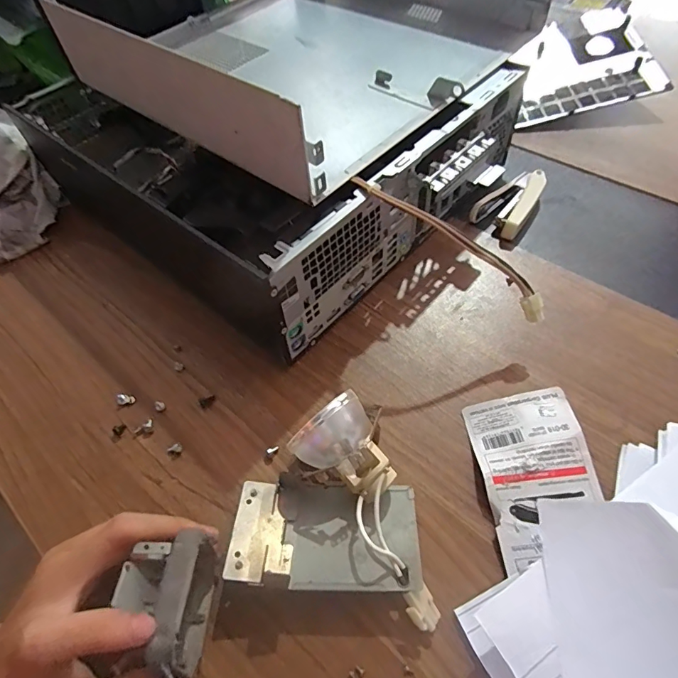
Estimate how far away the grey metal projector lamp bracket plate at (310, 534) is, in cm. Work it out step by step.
Edges: (231, 531), (419, 545)
Physical span ~ 11.3 cm
Span in the image = sqrt((419 - 231)**2 + (545 - 531)**2) = 189 px
Focal length ~ 440 px
Depth = focal length * physical span / span in the image = 440 * 11.3 / 189 = 26.3 cm
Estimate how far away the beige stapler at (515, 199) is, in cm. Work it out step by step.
Edges: (541, 169), (499, 240)
Physical span ~ 8.1 cm
Span in the image = sqrt((541 - 499)**2 + (240 - 169)**2) = 82 px
Depth = focal length * physical span / span in the image = 440 * 8.1 / 82 = 43.5 cm
